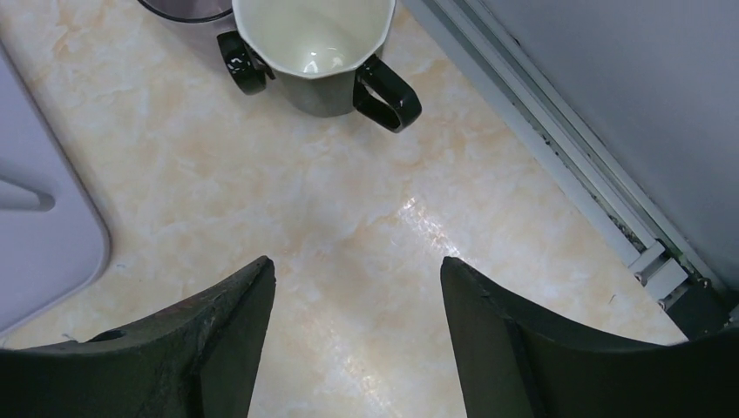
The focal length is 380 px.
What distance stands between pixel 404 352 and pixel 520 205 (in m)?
0.149

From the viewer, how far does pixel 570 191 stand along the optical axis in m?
0.317

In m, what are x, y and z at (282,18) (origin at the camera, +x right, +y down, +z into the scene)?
(-0.052, -0.115, 0.223)

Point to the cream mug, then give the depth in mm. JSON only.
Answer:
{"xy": [308, 52], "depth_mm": 303}

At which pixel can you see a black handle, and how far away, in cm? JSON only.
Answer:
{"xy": [388, 91], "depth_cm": 20.2}

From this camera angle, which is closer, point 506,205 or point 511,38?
point 506,205

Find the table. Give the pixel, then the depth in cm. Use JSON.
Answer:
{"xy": [331, 200], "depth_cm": 30.0}

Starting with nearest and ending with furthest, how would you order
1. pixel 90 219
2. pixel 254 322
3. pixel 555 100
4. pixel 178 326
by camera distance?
pixel 178 326 < pixel 254 322 < pixel 90 219 < pixel 555 100

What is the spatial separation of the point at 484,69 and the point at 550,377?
31.4 cm

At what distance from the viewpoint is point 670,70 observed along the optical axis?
246 millimetres

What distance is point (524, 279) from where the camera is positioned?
0.299 meters

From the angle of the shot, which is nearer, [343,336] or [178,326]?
[178,326]

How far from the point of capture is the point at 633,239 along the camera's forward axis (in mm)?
323

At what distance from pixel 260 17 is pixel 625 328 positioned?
13.54 inches

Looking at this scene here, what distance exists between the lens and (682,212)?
0.320 m

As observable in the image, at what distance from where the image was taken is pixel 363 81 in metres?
0.207

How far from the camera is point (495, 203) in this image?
0.302m

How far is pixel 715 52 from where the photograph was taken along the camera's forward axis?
0.218 meters

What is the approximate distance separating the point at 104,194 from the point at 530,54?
15.44 inches

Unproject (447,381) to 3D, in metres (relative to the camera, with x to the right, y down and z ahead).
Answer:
(0.061, 0.134, 0.294)
